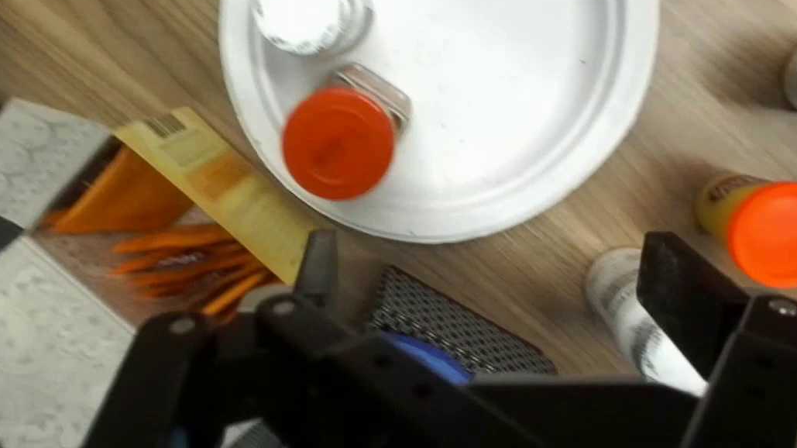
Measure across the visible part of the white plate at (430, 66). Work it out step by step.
Actual size ≈ 22.1 cm
Edge pixels: (224, 66), (651, 66)
Size in pixels = 651 - 224 = 427 px
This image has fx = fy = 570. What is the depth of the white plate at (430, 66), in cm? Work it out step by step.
Depth = focal length * actual size / size in pixels = 570 * 22.1 / 427 = 29.5 cm
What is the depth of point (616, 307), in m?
0.288
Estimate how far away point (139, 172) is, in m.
0.273
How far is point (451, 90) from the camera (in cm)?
31.2
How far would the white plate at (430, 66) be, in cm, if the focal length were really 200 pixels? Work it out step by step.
Depth = focal length * actual size / size in pixels = 200 * 22.1 / 427 = 10.4 cm
